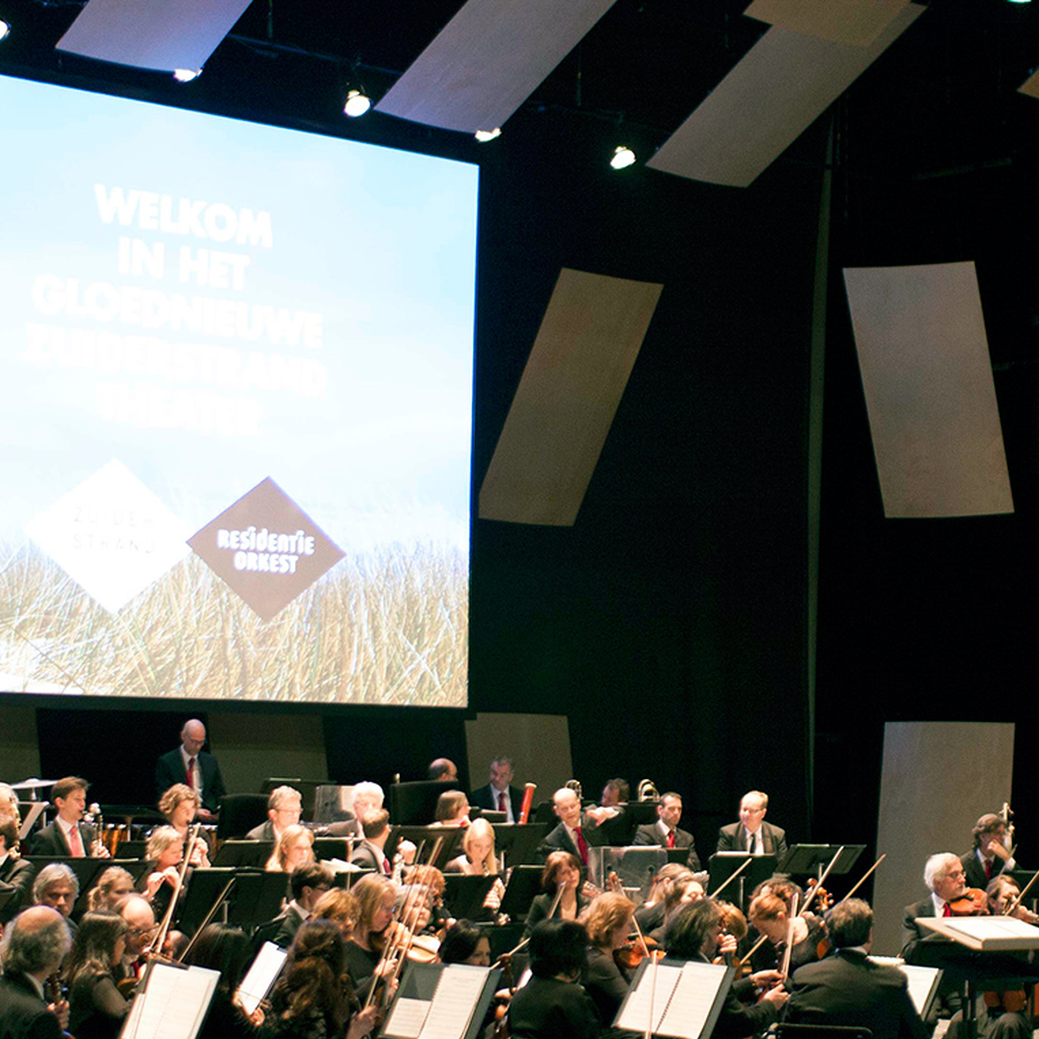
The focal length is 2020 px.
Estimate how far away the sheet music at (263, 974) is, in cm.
609.0
